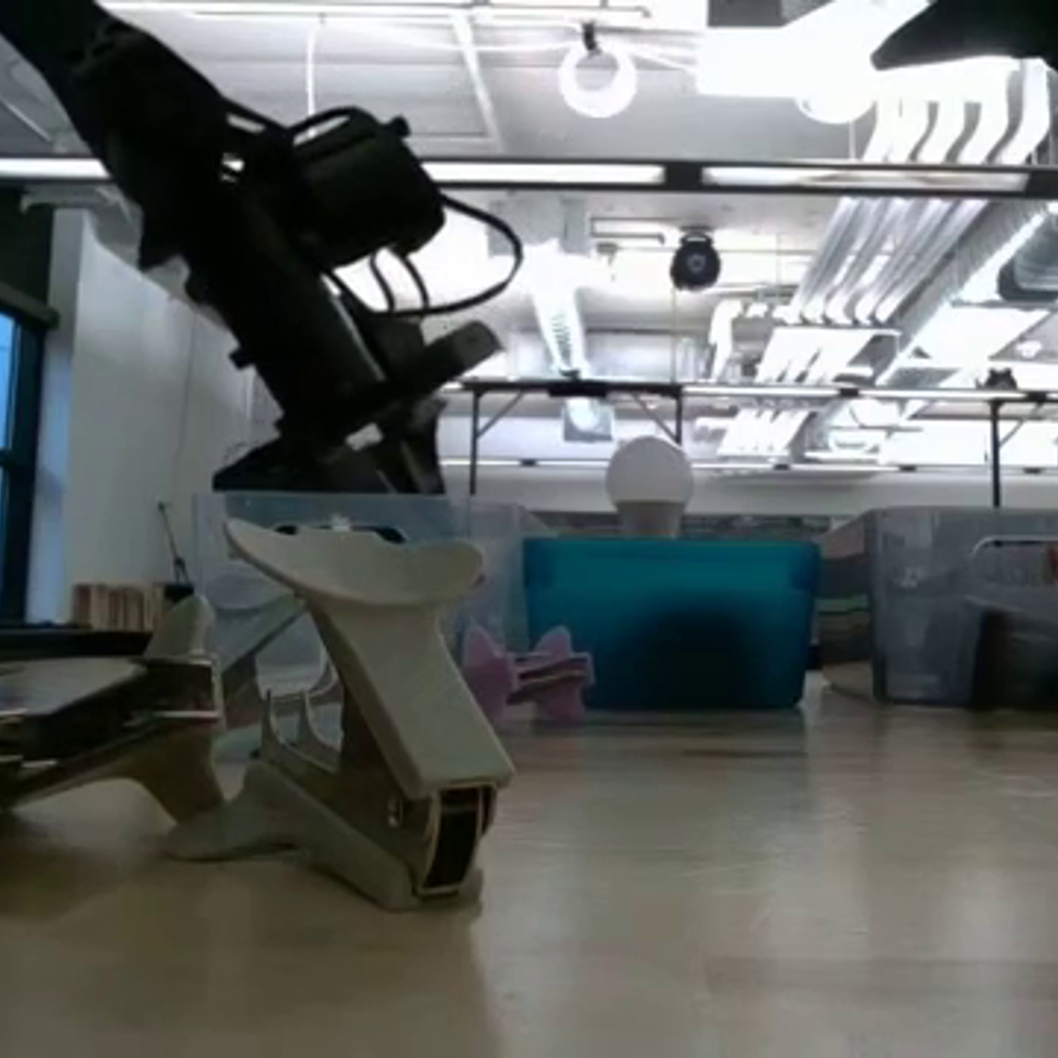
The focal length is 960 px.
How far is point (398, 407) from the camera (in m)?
0.510
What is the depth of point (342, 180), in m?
0.506
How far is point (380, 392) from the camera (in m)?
0.514
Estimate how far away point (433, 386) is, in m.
0.474
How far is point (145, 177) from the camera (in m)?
0.478
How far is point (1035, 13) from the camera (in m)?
0.392
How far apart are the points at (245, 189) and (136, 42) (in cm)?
8.2
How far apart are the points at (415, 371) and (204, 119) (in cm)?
16.0
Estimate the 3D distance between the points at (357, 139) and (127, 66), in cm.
11.4
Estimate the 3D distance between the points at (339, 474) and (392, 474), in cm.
3.8
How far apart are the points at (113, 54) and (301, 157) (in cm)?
9.5
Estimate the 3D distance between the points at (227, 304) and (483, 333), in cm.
13.1
